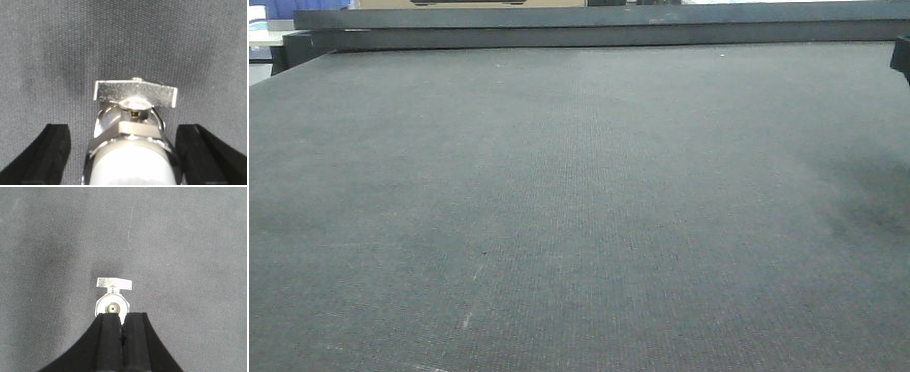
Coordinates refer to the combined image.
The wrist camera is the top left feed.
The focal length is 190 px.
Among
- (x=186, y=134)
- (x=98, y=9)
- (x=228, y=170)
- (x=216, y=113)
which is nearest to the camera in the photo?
(x=228, y=170)

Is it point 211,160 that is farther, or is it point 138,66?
point 138,66

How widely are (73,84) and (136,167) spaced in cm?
10.7

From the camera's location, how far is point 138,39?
0.157 metres

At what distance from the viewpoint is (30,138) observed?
0.594 feet

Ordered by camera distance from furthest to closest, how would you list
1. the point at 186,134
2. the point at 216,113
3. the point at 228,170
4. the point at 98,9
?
1. the point at 216,113
2. the point at 98,9
3. the point at 186,134
4. the point at 228,170

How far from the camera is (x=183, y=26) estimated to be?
0.155 metres

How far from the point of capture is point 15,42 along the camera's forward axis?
0.154m

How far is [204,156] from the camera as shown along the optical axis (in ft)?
0.268

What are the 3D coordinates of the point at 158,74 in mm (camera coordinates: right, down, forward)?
(31, -11, 166)

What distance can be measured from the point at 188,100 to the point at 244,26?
0.074 meters

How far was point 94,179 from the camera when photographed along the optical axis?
80 millimetres

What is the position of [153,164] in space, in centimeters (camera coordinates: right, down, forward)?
(1.2, 3.2, 7.9)

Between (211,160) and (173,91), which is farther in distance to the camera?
(173,91)

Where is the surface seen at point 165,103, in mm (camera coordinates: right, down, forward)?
(25, 10, 113)

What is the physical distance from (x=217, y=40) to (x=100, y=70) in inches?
3.95

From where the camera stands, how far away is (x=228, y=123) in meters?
0.181

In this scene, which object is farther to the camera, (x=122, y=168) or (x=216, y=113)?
(x=216, y=113)

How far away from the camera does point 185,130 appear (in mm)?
99

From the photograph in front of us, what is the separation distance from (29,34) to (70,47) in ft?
0.108

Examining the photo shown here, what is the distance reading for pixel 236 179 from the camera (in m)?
0.066

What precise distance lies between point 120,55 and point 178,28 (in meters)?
0.052

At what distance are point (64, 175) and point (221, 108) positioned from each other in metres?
0.153
